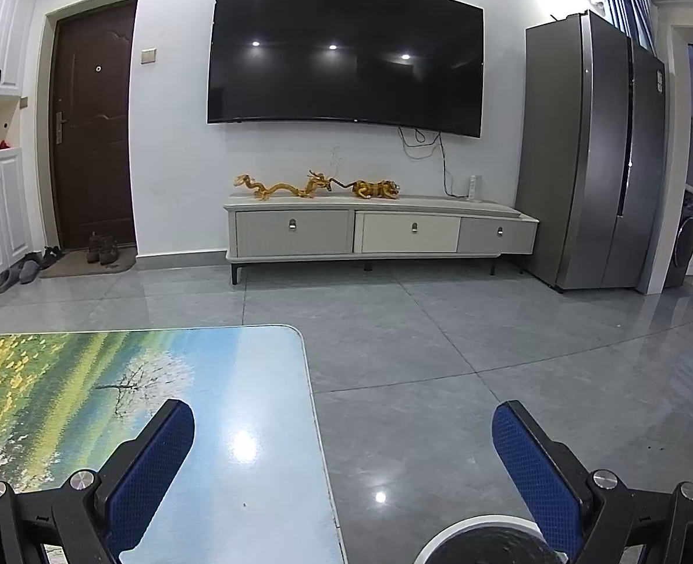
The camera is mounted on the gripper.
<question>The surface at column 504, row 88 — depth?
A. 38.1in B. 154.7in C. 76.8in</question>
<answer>C</answer>
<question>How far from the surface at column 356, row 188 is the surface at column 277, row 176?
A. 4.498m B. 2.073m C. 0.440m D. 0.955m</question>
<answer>C</answer>
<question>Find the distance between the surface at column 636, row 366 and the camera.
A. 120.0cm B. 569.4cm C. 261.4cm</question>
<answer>A</answer>
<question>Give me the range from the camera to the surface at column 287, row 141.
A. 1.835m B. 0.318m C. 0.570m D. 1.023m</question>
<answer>A</answer>
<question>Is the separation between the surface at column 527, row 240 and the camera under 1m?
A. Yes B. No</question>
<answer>B</answer>
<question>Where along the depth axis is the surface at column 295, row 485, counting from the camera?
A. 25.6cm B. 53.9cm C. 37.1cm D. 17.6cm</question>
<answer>A</answer>
